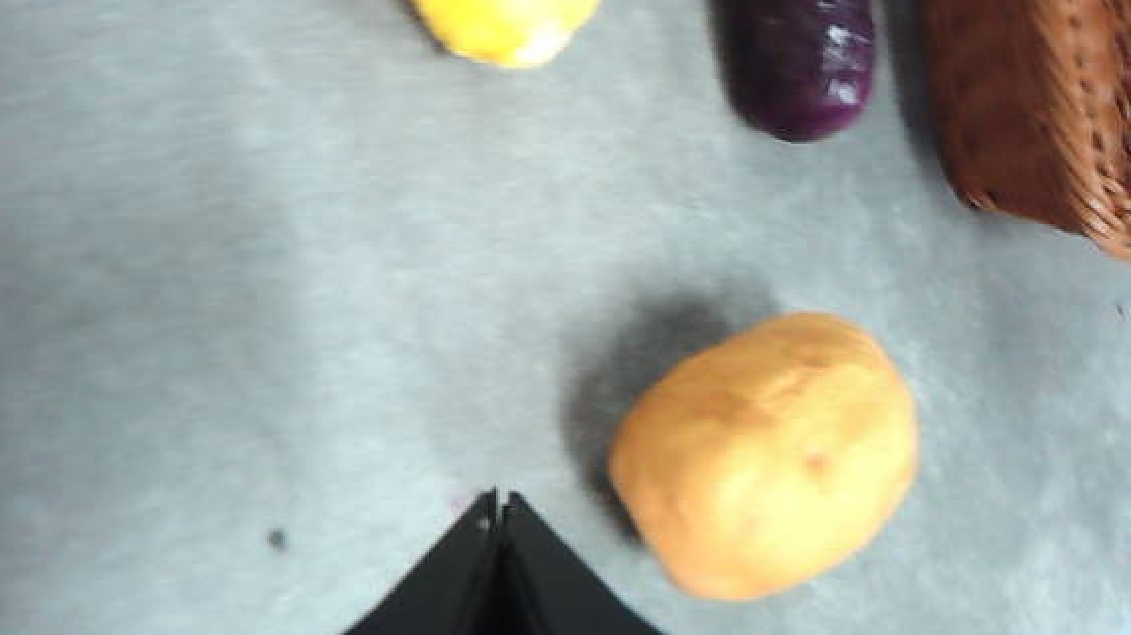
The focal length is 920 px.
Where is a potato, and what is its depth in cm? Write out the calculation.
Position in the image: (765, 451)
Edge pixels: (709, 348), (834, 565)
Span in the image = √((834 - 709)² + (565 - 348)²) = 250 px
Real span ≈ 5.9 cm
Depth = focal length × real span / span in the image = 920 × 5.9 / 250 = 21.7 cm
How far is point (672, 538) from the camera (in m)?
0.207
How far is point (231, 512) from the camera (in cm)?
18.6
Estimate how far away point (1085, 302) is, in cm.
39.2
